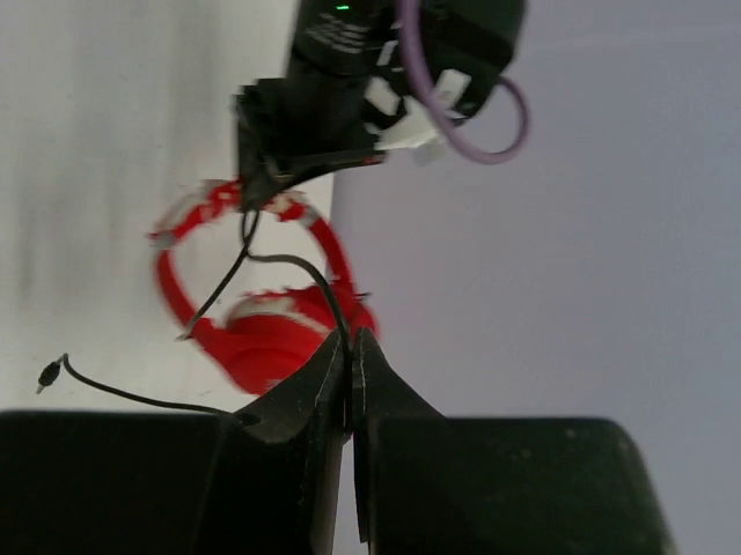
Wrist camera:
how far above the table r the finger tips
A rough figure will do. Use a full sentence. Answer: To bring its tips level with the table, the hand must descend 34 cm.
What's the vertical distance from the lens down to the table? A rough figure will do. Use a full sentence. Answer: The lens's height over the table is 42 cm.
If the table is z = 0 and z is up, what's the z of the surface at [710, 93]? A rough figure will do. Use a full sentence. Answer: Relative to the table, the height of the surface at [710, 93] is 47 cm.
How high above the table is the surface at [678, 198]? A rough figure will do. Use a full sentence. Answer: Relative to the table, the height of the surface at [678, 198] is 46 cm.
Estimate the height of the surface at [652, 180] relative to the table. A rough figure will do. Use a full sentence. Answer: Measured up from the table, the surface at [652, 180] is at 43 cm.
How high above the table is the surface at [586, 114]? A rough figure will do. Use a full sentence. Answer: Relative to the table, the height of the surface at [586, 114] is 35 cm.
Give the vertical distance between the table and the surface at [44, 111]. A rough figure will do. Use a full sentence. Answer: The surface at [44, 111] is 0 cm above the table.
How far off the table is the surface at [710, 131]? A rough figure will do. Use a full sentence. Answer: Measured up from the table, the surface at [710, 131] is at 48 cm.
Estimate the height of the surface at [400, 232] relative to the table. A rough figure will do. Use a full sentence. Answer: Measured up from the table, the surface at [400, 232] is at 12 cm.
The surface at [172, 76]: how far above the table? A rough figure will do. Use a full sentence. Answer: Measured up from the table, the surface at [172, 76] is at 0 cm.
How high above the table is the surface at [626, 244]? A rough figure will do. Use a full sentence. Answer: The surface at [626, 244] is 42 cm above the table.
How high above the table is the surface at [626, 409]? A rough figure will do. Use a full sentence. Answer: Measured up from the table, the surface at [626, 409] is at 44 cm.
